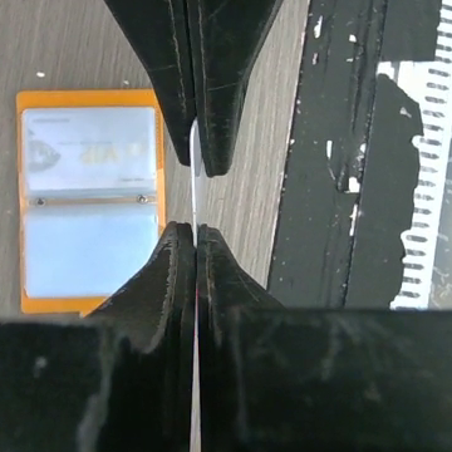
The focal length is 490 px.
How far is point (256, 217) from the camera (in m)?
0.371
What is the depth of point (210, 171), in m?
0.137
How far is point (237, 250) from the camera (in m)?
0.369
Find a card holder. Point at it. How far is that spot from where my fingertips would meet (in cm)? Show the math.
Where the fingertips would meet: pixel (193, 231), depth: about 14.9 cm
Card holder: pixel (93, 221), depth: about 35.2 cm
Ahead = object depth - fingertip depth = 35.2 - 14.9 = 20.3 cm
Right of the fingertips: about -7.6 cm
Down from the fingertips: about 1.8 cm
Total distance = sqrt(ahead^2 + right^2 + down^2) = sqrt(20.3^2 + (-7.6)^2 + 1.8^2) = 21.8 cm
